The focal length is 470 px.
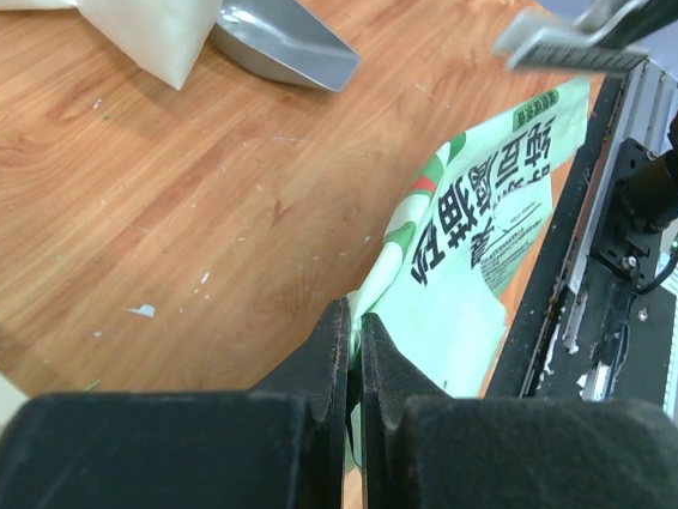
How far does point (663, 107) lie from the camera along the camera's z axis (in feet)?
2.03

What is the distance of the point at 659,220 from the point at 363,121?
0.32 meters

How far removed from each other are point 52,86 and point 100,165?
72 millimetres

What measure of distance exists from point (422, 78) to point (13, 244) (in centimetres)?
37.7

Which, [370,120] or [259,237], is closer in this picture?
[259,237]

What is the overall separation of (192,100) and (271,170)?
0.08 metres

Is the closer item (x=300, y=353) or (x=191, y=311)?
(x=300, y=353)

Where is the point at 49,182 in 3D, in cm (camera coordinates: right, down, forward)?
(-18.5, -4.6, 30.5)

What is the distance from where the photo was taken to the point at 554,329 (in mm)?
391

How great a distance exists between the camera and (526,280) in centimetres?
39.8

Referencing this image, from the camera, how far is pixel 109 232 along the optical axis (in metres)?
0.30

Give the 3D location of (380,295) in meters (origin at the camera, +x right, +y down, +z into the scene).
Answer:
(0.013, 0.013, 0.147)

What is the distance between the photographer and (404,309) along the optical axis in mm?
178

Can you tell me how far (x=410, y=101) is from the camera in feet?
1.48

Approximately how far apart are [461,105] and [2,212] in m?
0.40

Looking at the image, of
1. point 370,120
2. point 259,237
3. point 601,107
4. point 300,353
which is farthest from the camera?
point 601,107

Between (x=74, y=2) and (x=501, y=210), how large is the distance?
337mm

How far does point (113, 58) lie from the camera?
1.187 ft

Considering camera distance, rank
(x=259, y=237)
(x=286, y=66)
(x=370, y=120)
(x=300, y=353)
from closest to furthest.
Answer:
(x=300, y=353) < (x=259, y=237) < (x=286, y=66) < (x=370, y=120)

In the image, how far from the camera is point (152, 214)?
31.9cm

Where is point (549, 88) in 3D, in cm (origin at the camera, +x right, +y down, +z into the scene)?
(24.9, -19.7, 54.2)

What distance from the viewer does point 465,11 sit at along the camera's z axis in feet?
1.81
